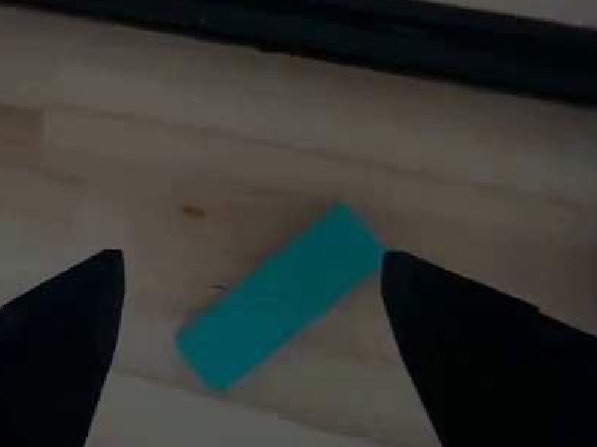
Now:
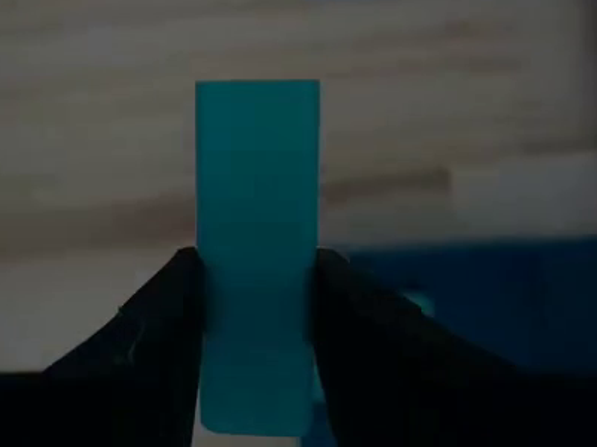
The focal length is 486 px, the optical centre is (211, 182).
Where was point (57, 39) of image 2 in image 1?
[145, 394]
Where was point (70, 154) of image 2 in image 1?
out of view
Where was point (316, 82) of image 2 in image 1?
moved
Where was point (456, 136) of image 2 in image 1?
out of view
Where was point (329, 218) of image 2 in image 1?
out of view
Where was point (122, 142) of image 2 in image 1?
out of view
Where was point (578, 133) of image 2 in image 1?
out of view
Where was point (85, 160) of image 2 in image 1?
out of view
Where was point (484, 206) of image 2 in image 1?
out of view
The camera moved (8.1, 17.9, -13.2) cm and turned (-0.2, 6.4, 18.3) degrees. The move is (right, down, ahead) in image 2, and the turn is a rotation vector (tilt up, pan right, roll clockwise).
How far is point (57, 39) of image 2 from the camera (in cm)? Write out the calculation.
Same point in image 1: (145, 394)
Lens distortion: small
Without the rotation = (145, 394) rotated by (0.2, -6.4, -18.3) degrees = (161, 414)
Parallax in y = 414 - 39 = 375 px
Pixels from centre = 414 - 182 = 232 px
Depth = (focal length * move down - pixels from centre * move ahead) / parallax = (486 * 17.9 - 232 * (-13.2)) / 375 = (8699.4 - (-3062.4)) / 375 = 11761.8 / 375 = 31.4 cm
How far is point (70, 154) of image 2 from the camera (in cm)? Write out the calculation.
Same point in image 1: out of view, so can't triangulate
Estimated depth: about 31.1 cm
